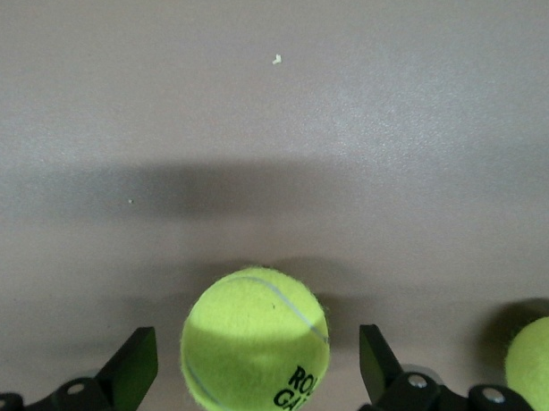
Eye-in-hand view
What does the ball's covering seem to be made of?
It seems to be covered in fuzzy felt.
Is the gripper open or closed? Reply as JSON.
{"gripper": "open"}
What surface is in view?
A plain, smooth grey surface with a slight sheen.
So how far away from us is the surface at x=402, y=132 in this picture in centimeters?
around 17.2 centimetres
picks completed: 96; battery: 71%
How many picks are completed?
96 picks
